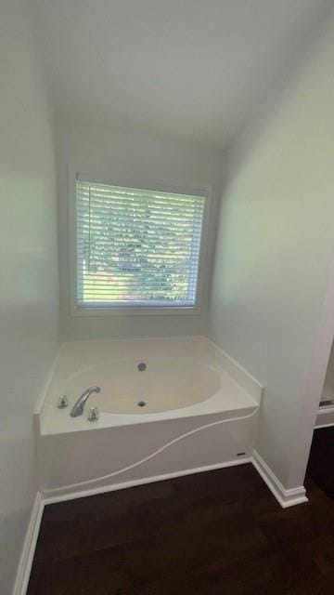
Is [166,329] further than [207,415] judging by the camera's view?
Yes

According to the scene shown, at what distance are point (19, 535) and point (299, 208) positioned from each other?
6.61 ft

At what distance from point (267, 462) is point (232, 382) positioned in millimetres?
543

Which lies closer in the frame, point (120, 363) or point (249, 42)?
point (249, 42)

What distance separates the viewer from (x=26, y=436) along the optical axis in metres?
1.21

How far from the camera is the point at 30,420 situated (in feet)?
4.17

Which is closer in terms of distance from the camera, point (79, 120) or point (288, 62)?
point (288, 62)

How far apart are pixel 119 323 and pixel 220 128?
1849 millimetres

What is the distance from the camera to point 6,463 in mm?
944

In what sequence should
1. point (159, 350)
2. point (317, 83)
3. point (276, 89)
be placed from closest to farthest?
point (317, 83), point (276, 89), point (159, 350)

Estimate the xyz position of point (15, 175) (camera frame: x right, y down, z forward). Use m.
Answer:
(-0.61, -0.49, 1.02)

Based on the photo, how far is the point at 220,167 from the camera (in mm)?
2297

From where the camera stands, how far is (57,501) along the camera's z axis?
1.43m

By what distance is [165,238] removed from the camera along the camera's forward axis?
2320mm

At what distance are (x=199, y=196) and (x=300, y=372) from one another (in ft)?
5.54

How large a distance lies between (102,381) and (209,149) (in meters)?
2.22

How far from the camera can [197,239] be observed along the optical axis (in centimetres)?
242

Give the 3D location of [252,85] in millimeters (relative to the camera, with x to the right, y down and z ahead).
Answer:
(556, -1374, 1648)

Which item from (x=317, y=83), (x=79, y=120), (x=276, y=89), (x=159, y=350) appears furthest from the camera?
(x=159, y=350)

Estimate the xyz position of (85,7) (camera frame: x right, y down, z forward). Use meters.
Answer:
(-0.39, -1.41, 1.24)

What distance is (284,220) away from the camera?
148cm

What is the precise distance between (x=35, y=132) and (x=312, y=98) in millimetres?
1426

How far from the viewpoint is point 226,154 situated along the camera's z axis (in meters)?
2.24
